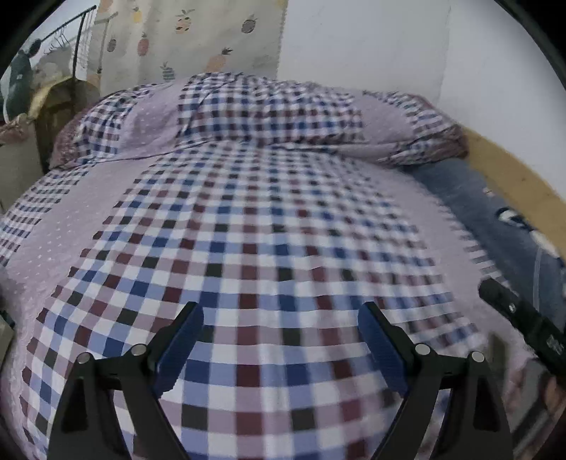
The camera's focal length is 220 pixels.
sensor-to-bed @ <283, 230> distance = 374 millimeters
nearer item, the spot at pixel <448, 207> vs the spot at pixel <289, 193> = the spot at pixel <289, 193>
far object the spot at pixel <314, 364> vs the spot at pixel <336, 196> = the spot at pixel <336, 196>
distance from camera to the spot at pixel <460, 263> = 422 millimeters
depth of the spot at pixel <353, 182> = 594 millimeters
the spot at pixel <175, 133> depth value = 592 millimeters
